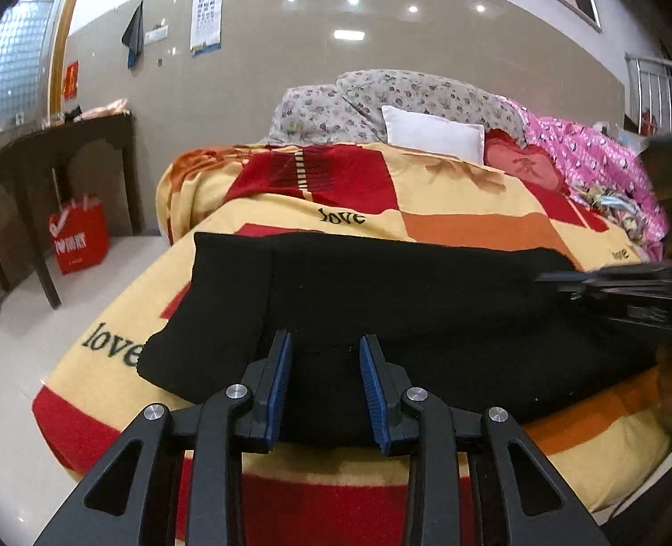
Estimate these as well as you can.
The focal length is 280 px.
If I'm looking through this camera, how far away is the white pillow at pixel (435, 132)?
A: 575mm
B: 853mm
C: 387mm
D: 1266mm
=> B
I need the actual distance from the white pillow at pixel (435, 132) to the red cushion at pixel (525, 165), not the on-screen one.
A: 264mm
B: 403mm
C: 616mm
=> B
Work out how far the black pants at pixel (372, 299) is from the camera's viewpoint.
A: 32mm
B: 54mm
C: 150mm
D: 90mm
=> C
